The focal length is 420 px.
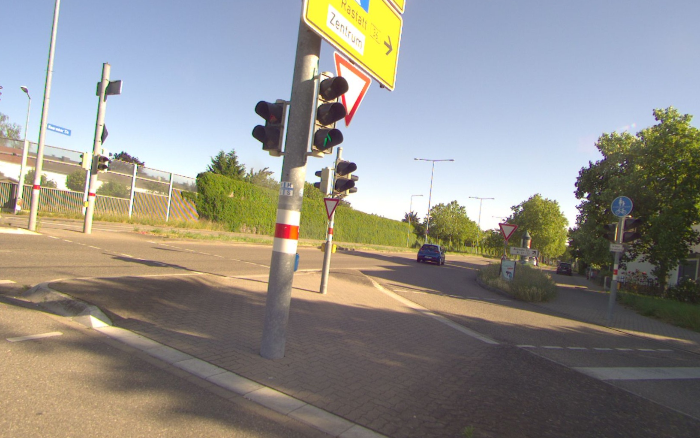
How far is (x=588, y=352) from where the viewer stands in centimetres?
758

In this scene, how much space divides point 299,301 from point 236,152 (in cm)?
5601

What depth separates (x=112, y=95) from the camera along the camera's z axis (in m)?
16.5

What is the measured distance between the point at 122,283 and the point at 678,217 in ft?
86.8

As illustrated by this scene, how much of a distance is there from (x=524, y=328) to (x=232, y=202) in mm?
41334

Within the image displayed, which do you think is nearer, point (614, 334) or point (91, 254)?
point (614, 334)

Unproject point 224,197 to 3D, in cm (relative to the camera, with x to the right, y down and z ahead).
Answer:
(-1352, -226, 4618)

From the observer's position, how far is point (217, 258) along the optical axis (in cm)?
1459

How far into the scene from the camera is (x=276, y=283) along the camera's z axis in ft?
34.6

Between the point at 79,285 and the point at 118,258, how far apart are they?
500cm

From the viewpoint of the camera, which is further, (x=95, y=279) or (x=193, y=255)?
(x=193, y=255)

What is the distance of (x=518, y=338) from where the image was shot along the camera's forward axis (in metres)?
7.98

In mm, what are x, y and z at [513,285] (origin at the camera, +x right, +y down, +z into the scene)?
(6040, 2383, 15394)

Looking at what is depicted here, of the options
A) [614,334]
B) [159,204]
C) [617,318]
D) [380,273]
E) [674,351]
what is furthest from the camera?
[159,204]

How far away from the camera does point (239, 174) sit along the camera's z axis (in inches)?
2376

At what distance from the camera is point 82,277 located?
26.6 ft

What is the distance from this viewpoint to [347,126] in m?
5.00

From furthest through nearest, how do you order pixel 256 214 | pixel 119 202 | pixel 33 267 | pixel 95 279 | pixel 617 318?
pixel 256 214, pixel 119 202, pixel 617 318, pixel 33 267, pixel 95 279

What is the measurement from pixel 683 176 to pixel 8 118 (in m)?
102

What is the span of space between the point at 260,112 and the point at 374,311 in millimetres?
4916

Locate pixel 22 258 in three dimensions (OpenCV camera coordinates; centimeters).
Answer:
(-705, 82, 928)

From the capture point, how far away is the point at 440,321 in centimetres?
860
